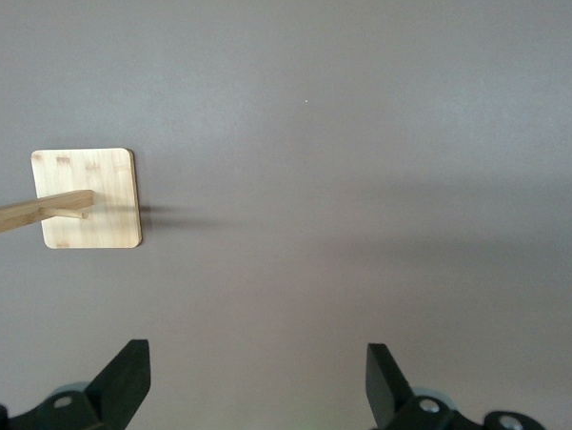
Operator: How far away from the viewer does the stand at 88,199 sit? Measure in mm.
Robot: 566 mm
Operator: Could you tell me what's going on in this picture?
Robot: A light wooden stand with a flat base and a post with a peg sits on a plain grey surface, toward the left. Two black gripper fingers reach in from the bottom of the view. The rest of the surface is mostly empty, with a few soft shadows.
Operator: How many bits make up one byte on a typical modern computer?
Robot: Eight bits
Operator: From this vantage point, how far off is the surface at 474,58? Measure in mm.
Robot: 545 mm
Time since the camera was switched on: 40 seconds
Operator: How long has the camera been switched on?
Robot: The camera has been on for 40 seconds.
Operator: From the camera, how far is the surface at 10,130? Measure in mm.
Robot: 576 mm
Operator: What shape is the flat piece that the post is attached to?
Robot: Square with rounded corners
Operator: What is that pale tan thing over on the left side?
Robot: A wooden stand with a peg
